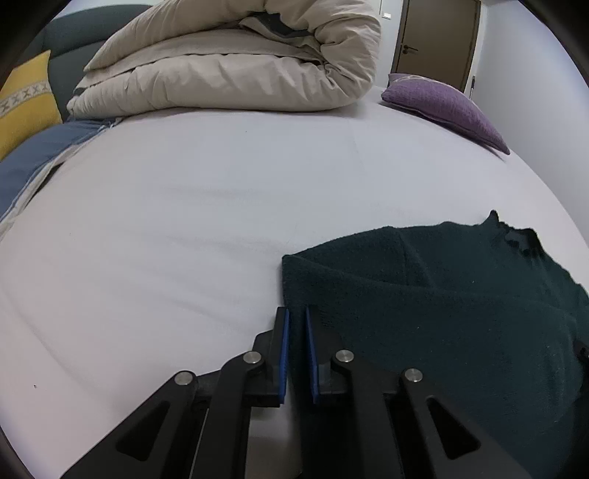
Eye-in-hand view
Tell me if the surface at [300, 446] is nearer to the camera than 20 cm.
=> Yes.
Tell me if the surface at [136, 183] is nearer to the camera than 10 cm.
=> No.
Tell me if the surface at [393, 321] is nearer to the camera than 20 cm.
=> Yes.
Tell me if the surface at [319, 259] is nearer to the camera than 25 cm.
=> Yes.
